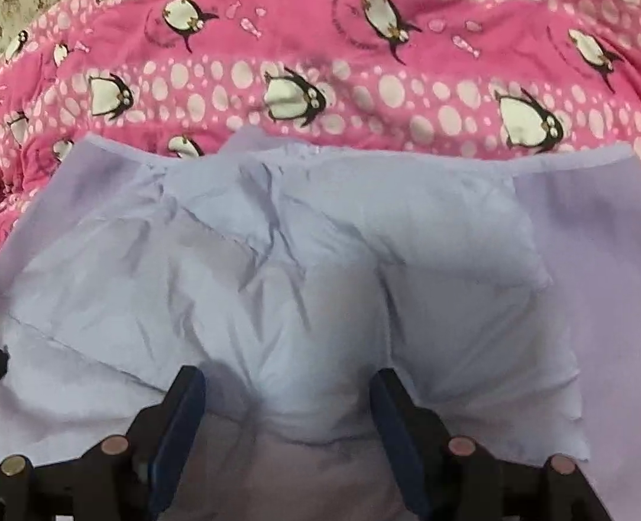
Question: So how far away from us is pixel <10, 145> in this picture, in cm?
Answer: ~30.8 centimetres

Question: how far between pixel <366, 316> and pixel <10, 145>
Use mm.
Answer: ~463 millimetres

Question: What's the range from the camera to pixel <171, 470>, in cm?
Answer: ~7.1 centimetres

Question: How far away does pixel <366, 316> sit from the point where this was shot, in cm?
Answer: ~12.8 centimetres

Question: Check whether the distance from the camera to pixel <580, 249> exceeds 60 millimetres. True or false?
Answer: True

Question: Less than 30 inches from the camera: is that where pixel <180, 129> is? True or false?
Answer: True

